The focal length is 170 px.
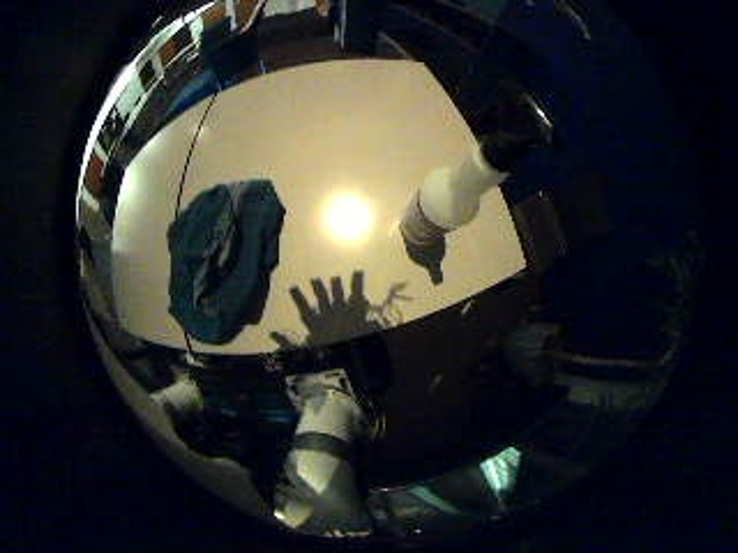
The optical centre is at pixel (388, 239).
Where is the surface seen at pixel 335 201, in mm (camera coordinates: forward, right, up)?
(321, -109, 60)

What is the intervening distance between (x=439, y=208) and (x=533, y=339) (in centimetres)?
146.4

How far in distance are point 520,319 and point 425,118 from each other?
186.1 centimetres

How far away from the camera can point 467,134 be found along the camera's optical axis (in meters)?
0.437

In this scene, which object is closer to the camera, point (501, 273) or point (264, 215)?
point (264, 215)

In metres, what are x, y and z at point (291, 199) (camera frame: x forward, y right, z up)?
(0.307, -0.196, 0.065)

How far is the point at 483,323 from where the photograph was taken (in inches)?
49.67

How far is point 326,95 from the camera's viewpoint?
38.9cm

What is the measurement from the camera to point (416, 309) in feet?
0.980

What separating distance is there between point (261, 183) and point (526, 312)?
2126 millimetres

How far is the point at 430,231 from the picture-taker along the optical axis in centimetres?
25.0

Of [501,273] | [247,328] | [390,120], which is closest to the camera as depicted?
[247,328]

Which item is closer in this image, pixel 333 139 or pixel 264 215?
pixel 264 215

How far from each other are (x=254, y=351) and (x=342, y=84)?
2.316 feet

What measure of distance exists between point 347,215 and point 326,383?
0.344 m

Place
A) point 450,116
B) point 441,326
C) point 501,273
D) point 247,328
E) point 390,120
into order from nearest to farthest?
point 247,328, point 501,273, point 390,120, point 450,116, point 441,326

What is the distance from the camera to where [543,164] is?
3.109ft

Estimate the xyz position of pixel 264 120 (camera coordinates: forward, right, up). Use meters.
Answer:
(0.338, -0.340, 0.296)

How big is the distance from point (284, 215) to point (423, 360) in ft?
4.473

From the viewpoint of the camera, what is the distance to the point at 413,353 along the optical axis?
111.6 centimetres

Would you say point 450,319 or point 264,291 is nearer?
point 264,291

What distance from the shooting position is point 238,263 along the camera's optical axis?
22.4 cm

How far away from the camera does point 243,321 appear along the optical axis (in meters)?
0.217
